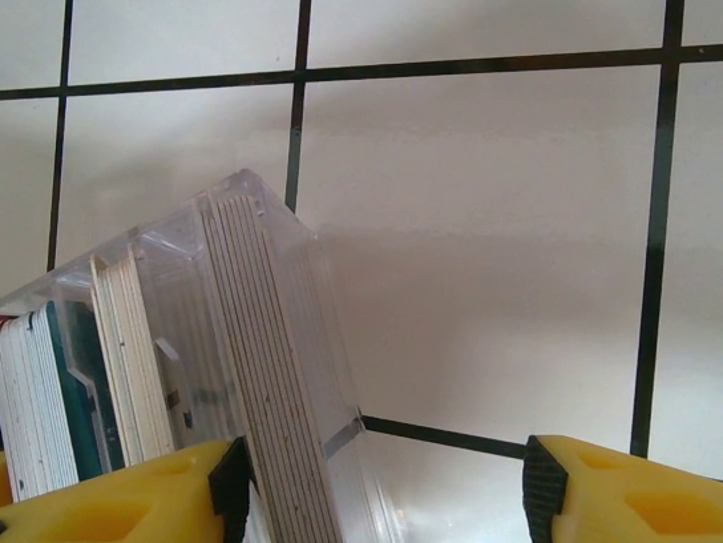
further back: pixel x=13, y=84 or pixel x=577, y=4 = pixel x=13, y=84
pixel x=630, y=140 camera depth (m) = 0.125
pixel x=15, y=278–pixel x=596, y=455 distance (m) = 0.212
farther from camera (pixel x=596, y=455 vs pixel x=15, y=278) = pixel x=15, y=278
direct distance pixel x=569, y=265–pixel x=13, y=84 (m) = 0.215
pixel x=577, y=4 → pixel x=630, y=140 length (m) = 0.037
